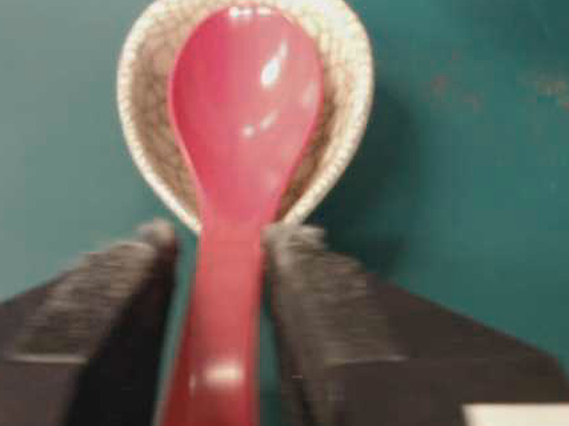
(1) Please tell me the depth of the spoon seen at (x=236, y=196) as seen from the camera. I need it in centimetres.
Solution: ~19.7 cm
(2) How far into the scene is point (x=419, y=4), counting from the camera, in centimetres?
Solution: ~27.0 cm
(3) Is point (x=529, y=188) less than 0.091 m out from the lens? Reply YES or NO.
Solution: NO
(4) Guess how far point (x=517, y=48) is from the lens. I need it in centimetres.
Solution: ~25.6 cm
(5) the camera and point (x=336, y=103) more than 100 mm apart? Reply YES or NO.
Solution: YES
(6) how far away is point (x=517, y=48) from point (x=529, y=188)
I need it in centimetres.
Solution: ~5.3 cm
